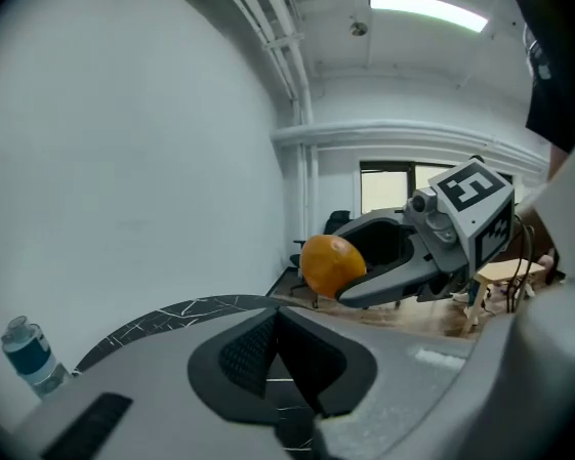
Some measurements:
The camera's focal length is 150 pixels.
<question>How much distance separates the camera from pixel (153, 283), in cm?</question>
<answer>Estimated at 52.2 cm.</answer>
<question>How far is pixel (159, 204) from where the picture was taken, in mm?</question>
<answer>It's roughly 562 mm from the lens.</answer>
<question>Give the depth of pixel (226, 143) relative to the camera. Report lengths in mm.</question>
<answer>It's 995 mm away.</answer>
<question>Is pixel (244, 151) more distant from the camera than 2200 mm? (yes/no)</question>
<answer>No</answer>
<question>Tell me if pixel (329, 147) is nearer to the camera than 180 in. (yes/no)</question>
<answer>Yes</answer>
